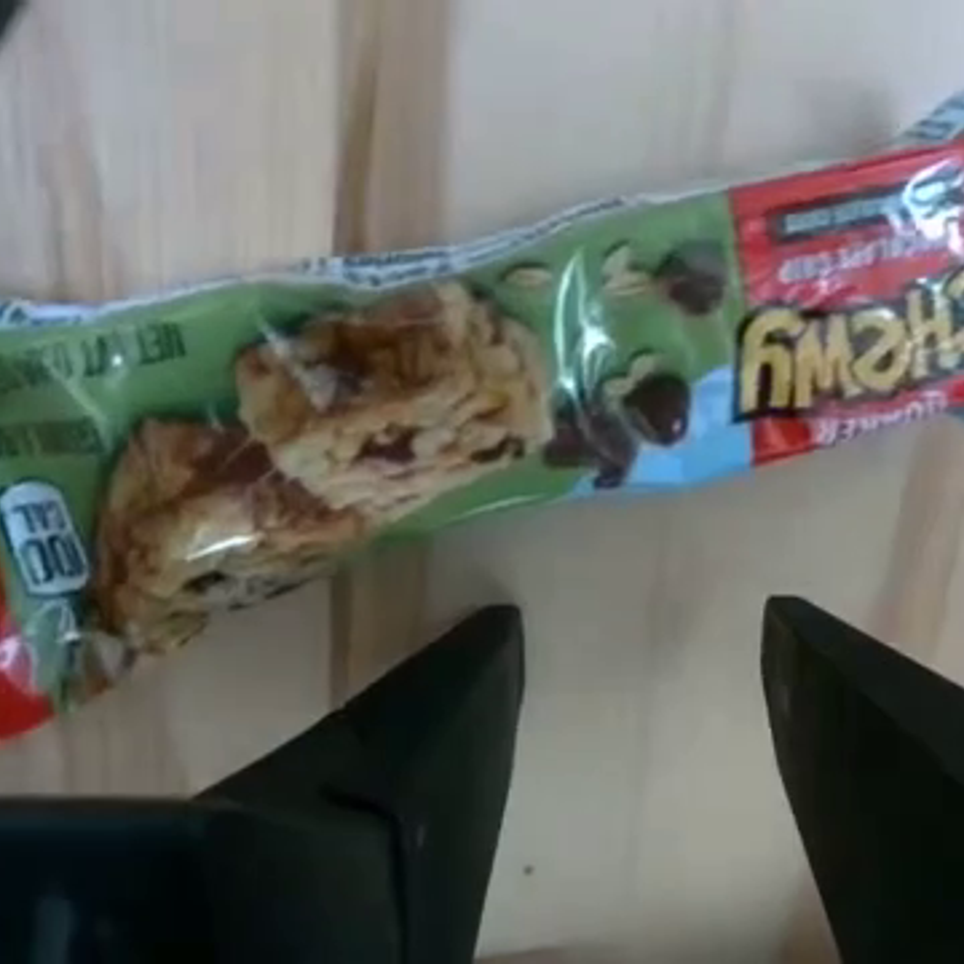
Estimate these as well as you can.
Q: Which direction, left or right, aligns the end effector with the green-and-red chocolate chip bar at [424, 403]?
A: Left
